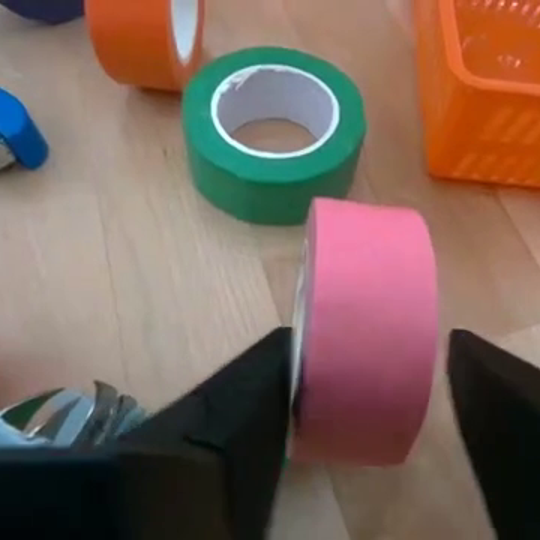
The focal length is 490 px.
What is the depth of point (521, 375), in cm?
8.0
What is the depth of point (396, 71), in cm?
21.3
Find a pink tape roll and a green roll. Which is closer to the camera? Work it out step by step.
Pink tape roll: at (365, 315), depth ≈ 9.0 cm
Green roll: at (267, 83), depth ≈ 17.4 cm
Compare the depths: 9.0 < 17.4
Closer to the camera: pink tape roll
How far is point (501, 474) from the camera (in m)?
0.080
